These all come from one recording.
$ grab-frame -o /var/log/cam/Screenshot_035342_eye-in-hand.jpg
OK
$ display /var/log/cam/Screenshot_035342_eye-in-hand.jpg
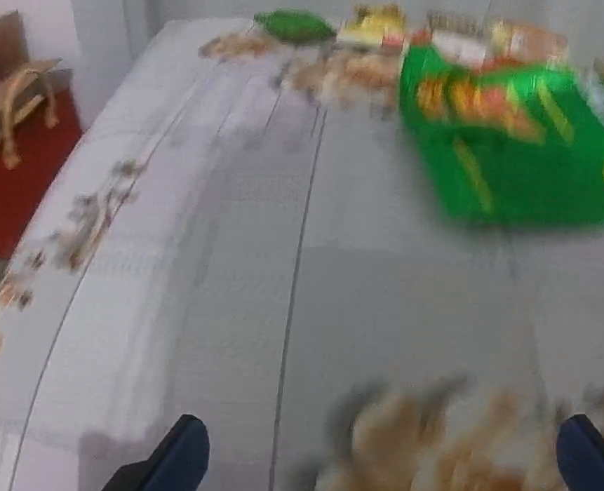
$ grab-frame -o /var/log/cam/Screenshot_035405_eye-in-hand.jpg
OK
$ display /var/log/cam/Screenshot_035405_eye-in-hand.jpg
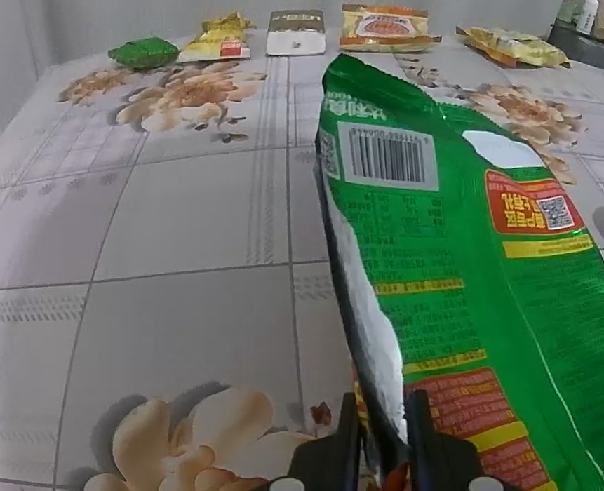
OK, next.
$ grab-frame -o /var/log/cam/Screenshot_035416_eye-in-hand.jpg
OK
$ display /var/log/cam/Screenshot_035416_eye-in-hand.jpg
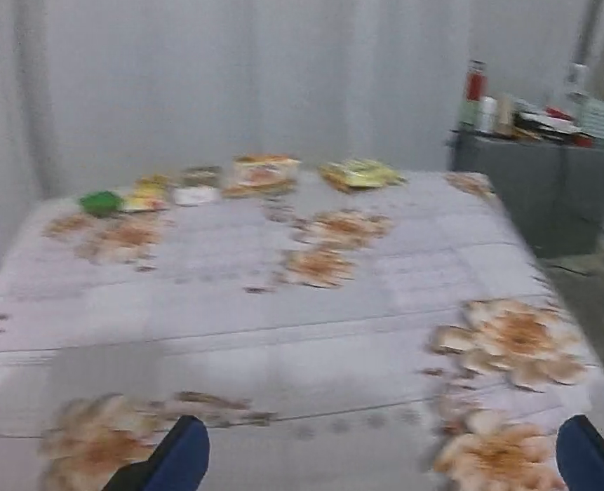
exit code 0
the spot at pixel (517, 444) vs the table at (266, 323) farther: the table at (266, 323)
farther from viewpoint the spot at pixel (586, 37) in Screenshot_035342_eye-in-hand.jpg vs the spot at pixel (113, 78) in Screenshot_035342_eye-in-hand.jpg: the spot at pixel (113, 78) in Screenshot_035342_eye-in-hand.jpg
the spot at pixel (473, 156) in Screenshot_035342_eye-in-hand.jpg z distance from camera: 22.0 centimetres
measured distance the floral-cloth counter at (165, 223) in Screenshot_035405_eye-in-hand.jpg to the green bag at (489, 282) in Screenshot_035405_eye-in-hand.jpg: 16.2 centimetres
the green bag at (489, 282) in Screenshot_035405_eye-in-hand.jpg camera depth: 14.6 centimetres
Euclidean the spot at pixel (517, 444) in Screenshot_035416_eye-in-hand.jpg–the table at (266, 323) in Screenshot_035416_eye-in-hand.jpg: 22.2 centimetres
